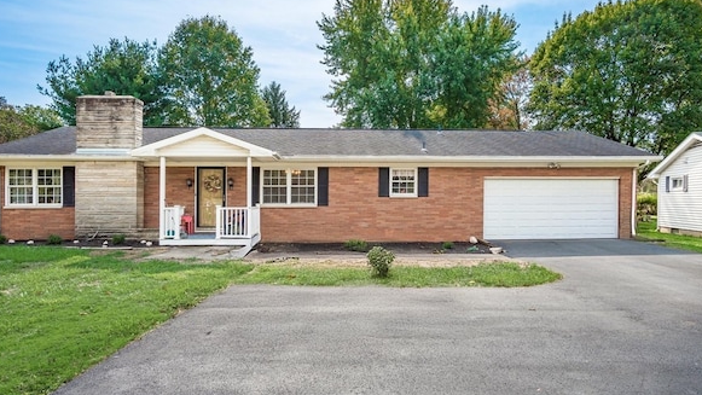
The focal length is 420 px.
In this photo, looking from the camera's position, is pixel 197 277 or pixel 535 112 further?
pixel 535 112

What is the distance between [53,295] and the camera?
620 cm

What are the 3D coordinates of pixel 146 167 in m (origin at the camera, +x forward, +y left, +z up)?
(13.34, 6.50, 0.96)

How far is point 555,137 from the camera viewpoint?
16.2 m

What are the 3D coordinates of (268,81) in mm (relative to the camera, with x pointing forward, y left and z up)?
(40234, 7863, 11098)

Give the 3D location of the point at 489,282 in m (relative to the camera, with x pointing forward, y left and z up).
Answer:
(7.55, -2.49, -1.52)

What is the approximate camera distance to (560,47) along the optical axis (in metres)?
25.3

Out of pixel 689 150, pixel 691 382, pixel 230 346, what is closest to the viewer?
pixel 691 382

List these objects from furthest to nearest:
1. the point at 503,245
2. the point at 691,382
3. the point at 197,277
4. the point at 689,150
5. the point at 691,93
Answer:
the point at 691,93
the point at 689,150
the point at 503,245
the point at 197,277
the point at 691,382

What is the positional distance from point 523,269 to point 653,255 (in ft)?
15.3

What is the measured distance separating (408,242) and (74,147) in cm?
1110

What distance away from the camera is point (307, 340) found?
464 centimetres

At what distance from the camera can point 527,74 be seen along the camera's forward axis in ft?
101

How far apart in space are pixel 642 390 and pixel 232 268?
7.11 metres

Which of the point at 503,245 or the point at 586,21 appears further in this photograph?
the point at 586,21

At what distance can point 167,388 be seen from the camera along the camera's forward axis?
3459 millimetres

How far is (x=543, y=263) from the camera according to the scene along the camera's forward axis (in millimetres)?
9520

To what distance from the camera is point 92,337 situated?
443 centimetres

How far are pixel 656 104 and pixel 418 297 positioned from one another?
2428 centimetres

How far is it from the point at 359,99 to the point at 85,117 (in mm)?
15654

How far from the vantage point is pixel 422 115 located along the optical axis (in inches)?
987

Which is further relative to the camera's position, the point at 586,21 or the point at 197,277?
the point at 586,21

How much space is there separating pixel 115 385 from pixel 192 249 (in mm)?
8087
